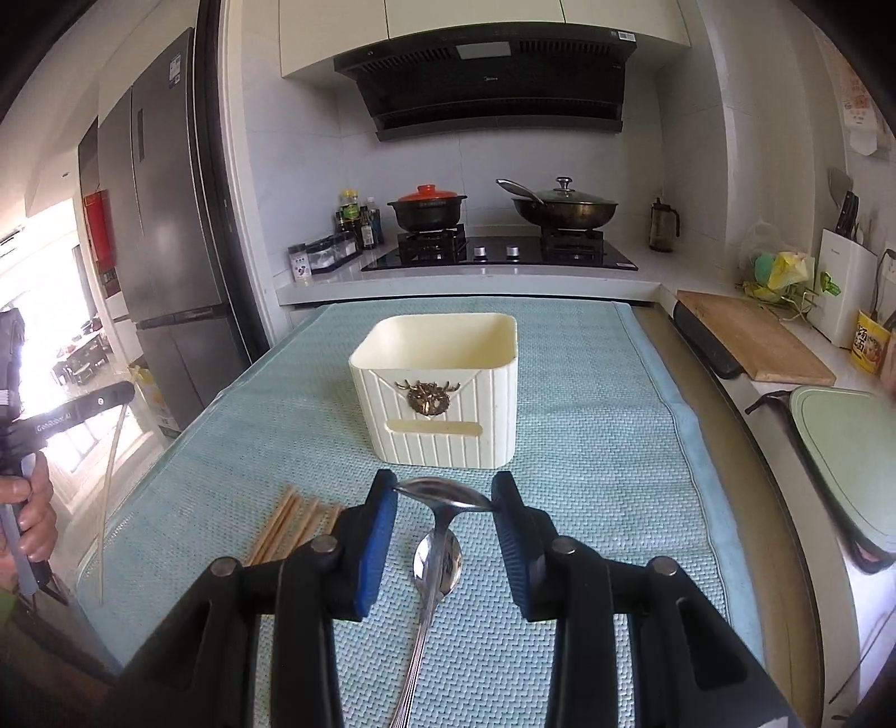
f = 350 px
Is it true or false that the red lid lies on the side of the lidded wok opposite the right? true
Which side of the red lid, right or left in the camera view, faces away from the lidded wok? left
